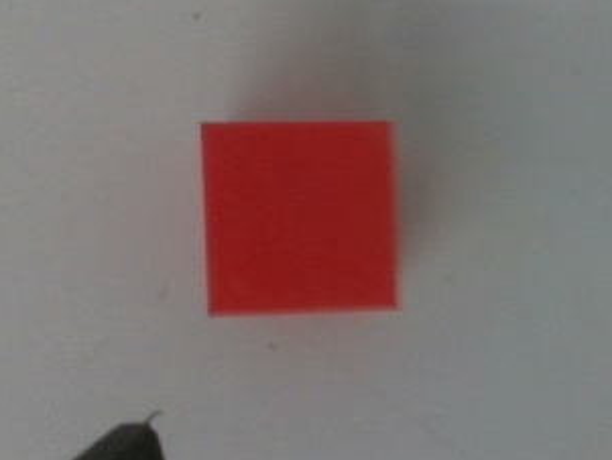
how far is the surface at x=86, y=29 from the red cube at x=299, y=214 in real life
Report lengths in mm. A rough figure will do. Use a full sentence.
As the crow flies, the red cube at x=299, y=214 to the surface at x=86, y=29 is 99 millimeters.

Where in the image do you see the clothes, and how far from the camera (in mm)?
The camera can't see the clothes from here.

